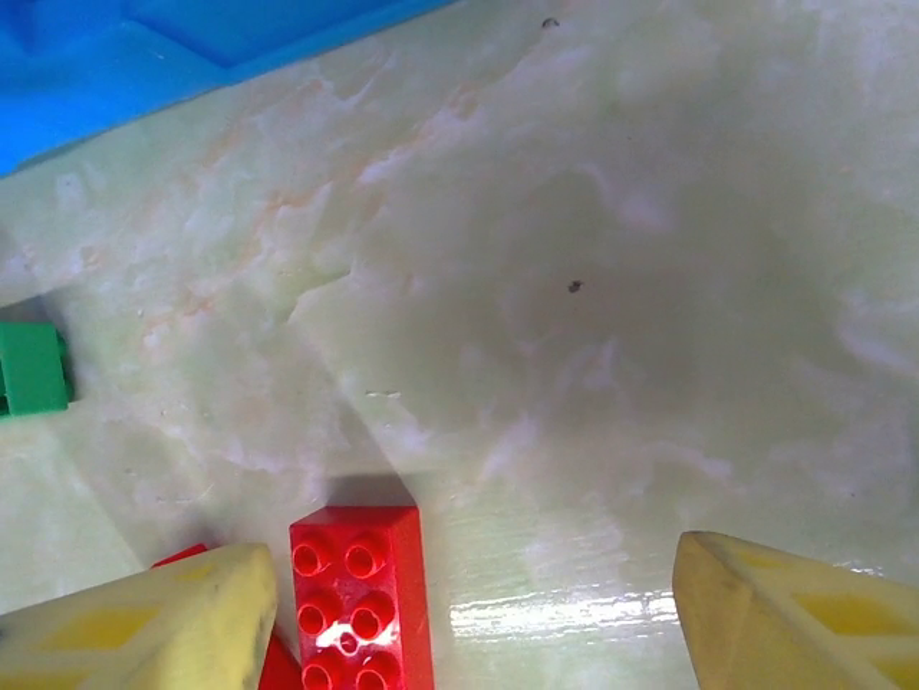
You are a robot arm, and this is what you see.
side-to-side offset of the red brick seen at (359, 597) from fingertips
2.9 centimeters to the left
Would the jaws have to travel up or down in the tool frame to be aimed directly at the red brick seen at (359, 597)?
Down
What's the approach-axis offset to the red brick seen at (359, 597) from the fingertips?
Approx. 3.7 centimeters
